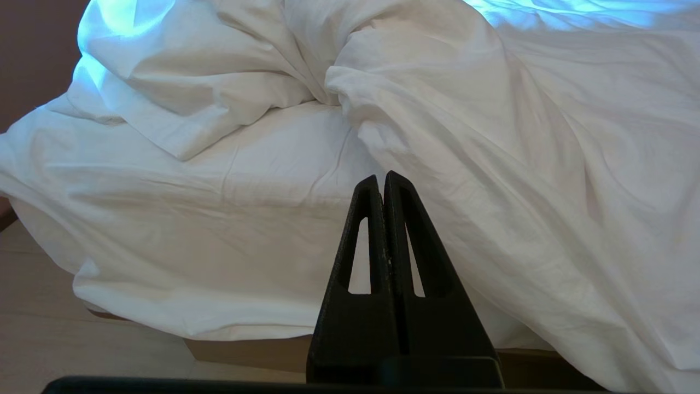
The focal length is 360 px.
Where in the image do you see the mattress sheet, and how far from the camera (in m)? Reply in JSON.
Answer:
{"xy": [218, 208], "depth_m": 0.432}

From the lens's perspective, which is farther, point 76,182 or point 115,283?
point 115,283

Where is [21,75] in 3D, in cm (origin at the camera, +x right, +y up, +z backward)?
(-115.9, 44.6, -124.7)

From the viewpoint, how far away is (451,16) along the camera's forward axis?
31.6 cm

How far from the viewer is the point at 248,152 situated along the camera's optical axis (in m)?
0.428

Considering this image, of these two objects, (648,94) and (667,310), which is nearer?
(667,310)

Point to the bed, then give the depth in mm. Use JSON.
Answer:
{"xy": [263, 349], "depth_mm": 705}

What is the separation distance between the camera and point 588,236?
0.269 meters

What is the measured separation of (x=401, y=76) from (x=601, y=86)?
0.841ft

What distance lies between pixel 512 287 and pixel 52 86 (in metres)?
1.737

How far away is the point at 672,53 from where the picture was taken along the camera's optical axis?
0.427 metres

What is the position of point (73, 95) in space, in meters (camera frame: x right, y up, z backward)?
(-0.394, 0.152, -0.502)

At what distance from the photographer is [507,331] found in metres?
0.441

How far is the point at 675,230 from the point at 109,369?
1026 mm

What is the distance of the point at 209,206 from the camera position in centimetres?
43.4

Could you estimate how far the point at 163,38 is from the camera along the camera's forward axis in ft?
1.439

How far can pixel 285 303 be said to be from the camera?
0.509 metres

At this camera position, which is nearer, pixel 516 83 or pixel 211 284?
pixel 516 83

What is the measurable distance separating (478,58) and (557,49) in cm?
23.6
